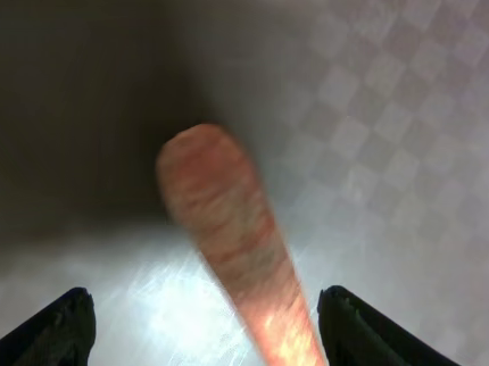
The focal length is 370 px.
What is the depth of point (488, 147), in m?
0.138
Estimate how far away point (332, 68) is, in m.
0.123
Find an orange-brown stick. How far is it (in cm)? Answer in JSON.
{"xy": [215, 199], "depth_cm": 9.7}
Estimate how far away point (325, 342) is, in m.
0.093
